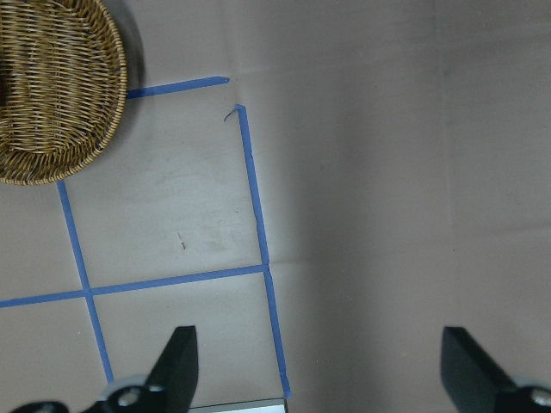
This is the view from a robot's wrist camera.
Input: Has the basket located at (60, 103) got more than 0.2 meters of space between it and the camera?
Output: yes
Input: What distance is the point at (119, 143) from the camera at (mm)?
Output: 479
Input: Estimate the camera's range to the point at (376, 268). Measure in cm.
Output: 50.5
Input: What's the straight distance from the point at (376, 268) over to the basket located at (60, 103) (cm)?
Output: 42.8
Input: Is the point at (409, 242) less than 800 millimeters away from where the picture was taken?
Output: yes
